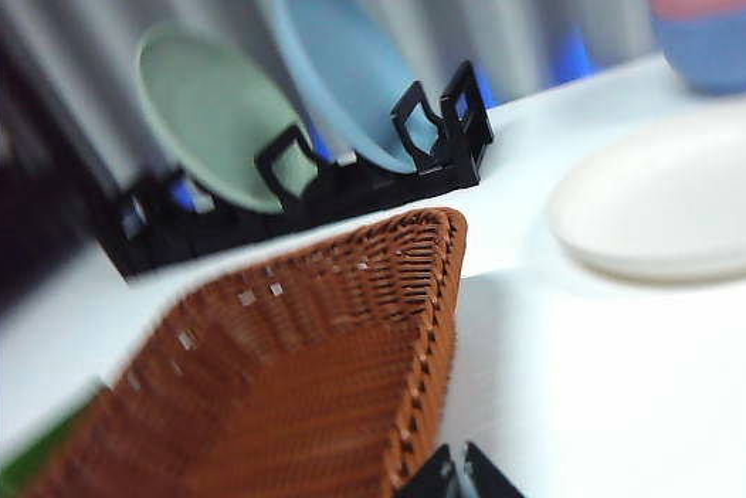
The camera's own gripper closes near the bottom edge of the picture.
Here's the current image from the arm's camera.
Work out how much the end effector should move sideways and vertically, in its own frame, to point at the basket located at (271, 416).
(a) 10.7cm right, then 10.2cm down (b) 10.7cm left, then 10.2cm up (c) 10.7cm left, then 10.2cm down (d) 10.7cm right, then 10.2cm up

(c)

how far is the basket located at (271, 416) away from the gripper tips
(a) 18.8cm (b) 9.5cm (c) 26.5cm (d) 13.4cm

(c)

